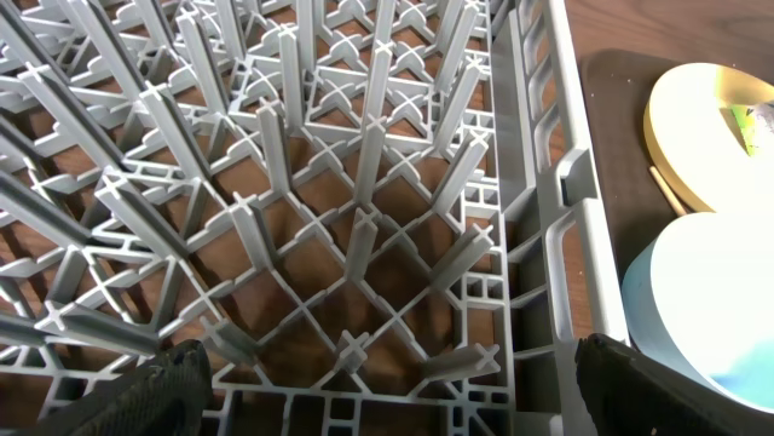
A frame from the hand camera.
Query: Need to know: does aligning with the blue bowl at pixel [700, 302] require a leftward move of the jaws? True or false?
Result: False
Query: After going 300 mm forward, am I still short of the blue bowl at pixel [700, 302]? True or false?
Result: False
Query: Q: lateral offset of the plate at pixel [709, 121] from the end effector's fingertips. [millimeters] Count right as positive.
Result: +295
Query: After going 700 mm forward, am I still short of the plate at pixel [709, 121]? True or false?
Result: False
